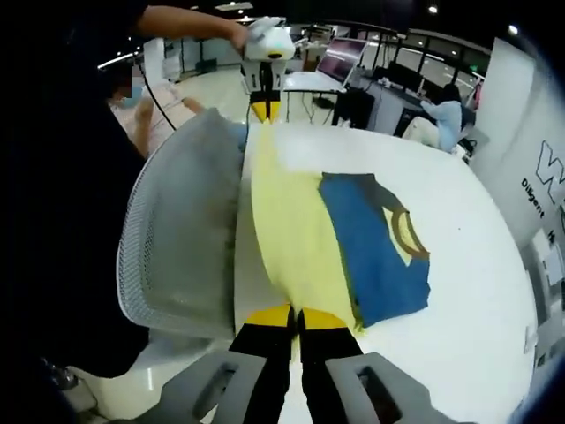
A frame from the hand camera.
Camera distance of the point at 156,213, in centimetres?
19.0 centimetres.

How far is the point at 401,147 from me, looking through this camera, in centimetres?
60.8 centimetres.

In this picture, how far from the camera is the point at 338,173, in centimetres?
44.5 centimetres.

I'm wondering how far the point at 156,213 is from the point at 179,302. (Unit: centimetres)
11.3 centimetres.

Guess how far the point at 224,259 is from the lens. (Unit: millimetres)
304 millimetres.

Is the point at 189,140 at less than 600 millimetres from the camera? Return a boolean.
True

